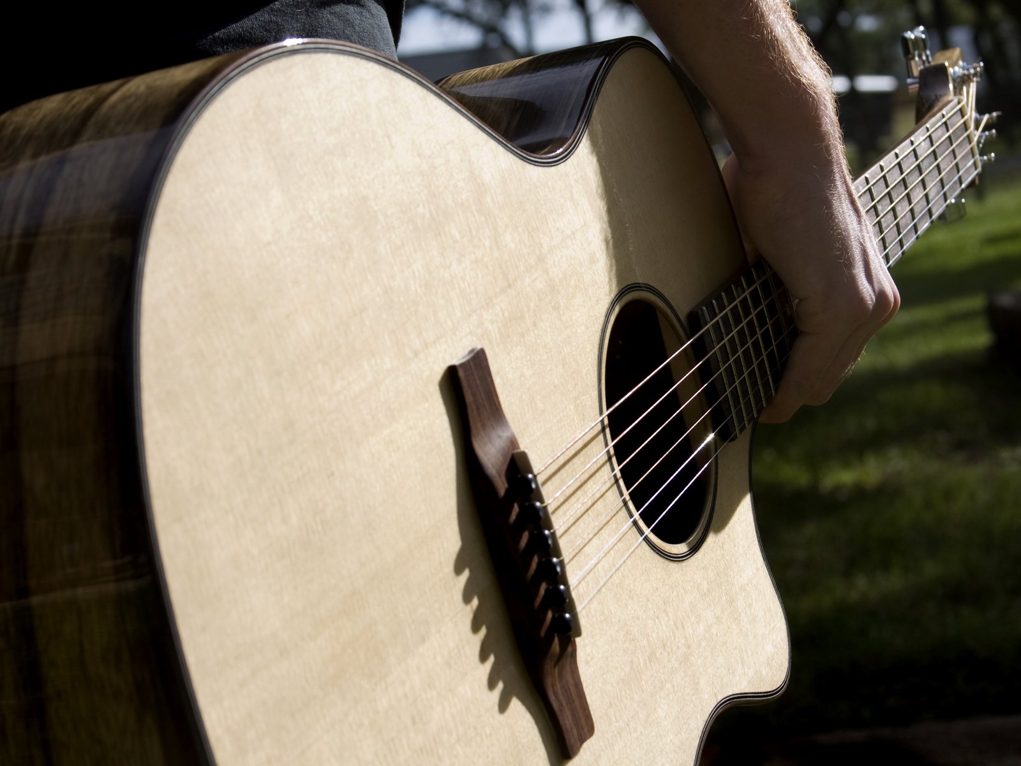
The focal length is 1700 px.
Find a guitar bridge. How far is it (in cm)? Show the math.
Pixel: (524, 554)
Edge pixels: (469, 352), (576, 752)
Size in the image = sqrt((576 - 469)^2 + (752 - 352)^2) = 414 px
True size: about 18.9 cm
Depth = focal length * true size / size in the image = 1700 * 18.9 / 414 = 77.6 cm
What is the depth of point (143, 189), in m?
0.677
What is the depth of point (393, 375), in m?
0.740
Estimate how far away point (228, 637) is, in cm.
67.5
